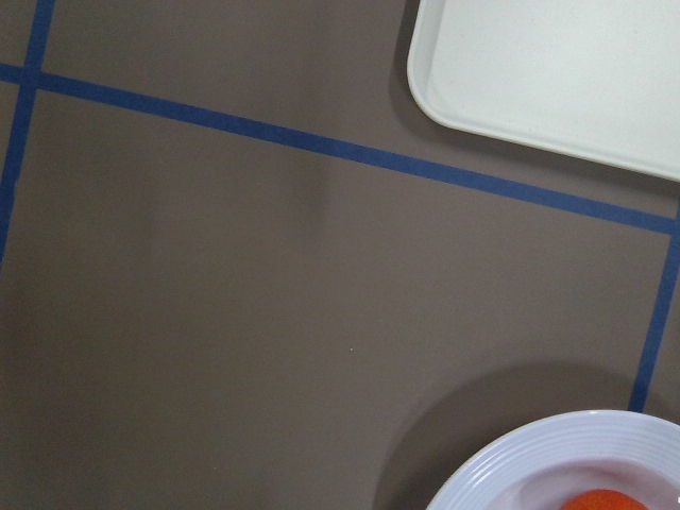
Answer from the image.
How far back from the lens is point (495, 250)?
29.8 centimetres

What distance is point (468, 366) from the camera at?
30.1 centimetres

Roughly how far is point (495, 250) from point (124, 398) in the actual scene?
23.9 centimetres

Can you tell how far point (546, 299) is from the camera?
30.1 centimetres

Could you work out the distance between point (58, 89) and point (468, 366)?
29.1 centimetres

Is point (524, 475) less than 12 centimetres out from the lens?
nope

